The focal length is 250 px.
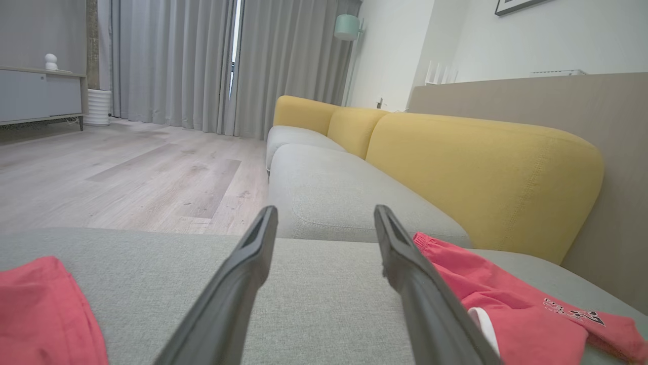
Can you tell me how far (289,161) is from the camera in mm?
1087

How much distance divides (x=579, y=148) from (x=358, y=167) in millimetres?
754

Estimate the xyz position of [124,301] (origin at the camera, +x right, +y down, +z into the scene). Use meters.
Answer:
(-0.189, 0.102, 0.228)

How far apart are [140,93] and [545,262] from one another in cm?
396.7

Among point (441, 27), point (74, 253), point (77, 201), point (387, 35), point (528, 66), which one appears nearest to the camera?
point (74, 253)

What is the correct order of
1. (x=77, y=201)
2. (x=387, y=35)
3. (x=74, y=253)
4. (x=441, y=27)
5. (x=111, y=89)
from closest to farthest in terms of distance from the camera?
(x=74, y=253), (x=77, y=201), (x=441, y=27), (x=387, y=35), (x=111, y=89)

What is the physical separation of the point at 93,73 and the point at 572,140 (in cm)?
351.4

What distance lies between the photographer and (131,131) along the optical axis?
8.139ft

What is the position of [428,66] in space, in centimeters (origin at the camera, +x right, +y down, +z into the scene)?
(74.8, -91.7, 176.1)

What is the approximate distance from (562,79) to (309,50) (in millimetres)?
3007

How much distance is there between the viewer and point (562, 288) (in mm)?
427

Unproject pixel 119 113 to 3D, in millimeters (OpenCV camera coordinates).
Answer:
(-2562, -1010, 3005)

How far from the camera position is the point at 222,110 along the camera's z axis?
3.266 m

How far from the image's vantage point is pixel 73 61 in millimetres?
2262

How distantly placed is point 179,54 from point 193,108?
64.5cm

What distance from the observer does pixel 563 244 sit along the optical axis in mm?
725

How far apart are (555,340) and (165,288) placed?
15.20 inches

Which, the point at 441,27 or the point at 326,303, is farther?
the point at 441,27

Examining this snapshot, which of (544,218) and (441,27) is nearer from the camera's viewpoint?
(544,218)

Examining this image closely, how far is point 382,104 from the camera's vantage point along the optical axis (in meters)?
2.241

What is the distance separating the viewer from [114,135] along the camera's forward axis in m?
2.225

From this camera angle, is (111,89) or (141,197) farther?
(111,89)

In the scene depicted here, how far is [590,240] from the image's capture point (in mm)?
721
